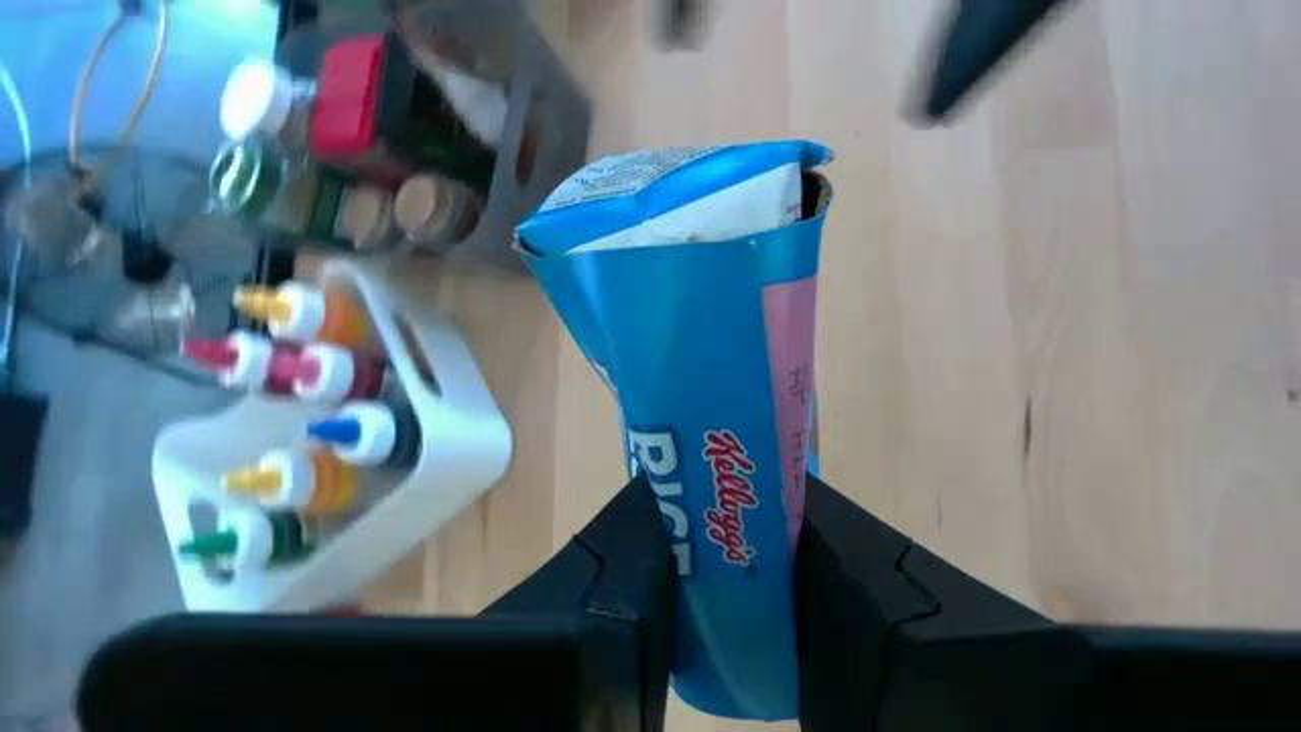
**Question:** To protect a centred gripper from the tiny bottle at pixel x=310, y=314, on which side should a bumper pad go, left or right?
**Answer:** left

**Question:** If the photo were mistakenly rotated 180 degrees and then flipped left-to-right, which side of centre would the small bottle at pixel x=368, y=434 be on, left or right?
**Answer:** left

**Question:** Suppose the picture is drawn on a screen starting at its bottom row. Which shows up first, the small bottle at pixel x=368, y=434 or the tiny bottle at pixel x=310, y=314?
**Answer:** the small bottle

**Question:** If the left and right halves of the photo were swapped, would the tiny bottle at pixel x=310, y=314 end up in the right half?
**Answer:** yes

